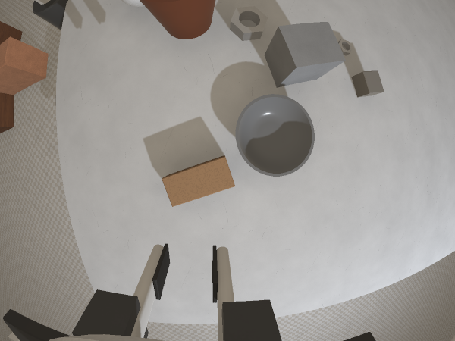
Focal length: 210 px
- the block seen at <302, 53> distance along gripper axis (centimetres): 8.2
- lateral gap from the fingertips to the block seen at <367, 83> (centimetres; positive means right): 19.7
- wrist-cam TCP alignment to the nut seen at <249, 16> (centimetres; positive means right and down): [5.7, -20.4]
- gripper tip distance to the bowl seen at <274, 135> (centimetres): 17.1
